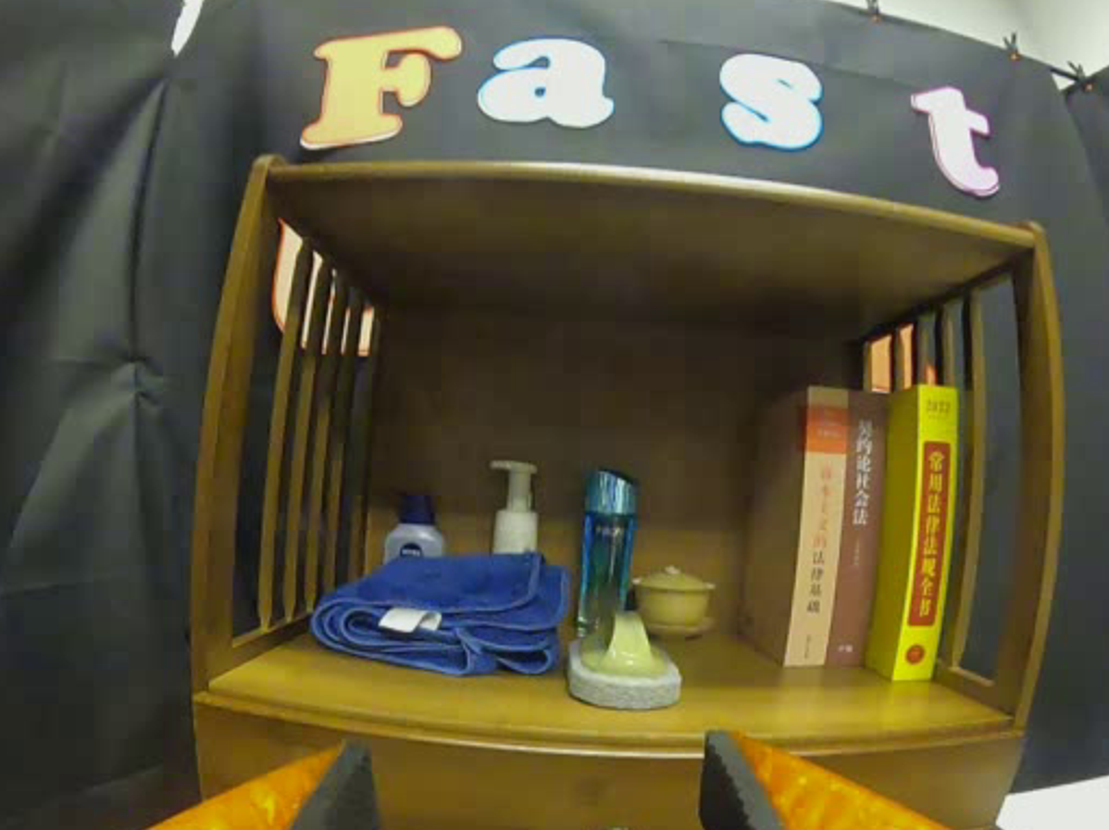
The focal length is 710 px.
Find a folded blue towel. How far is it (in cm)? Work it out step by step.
Pixel: (442, 611)
Edges: (309, 613), (566, 613)
Size in pixels = 566 - 309 = 257 px
Physical size ≈ 21.1 cm
Distance from the camera = focal length × physical size / size in pixels = 710 × 21.1 / 257 = 58.3 cm
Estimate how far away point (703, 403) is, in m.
0.800
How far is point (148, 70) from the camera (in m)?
1.103
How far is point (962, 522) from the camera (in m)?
0.525
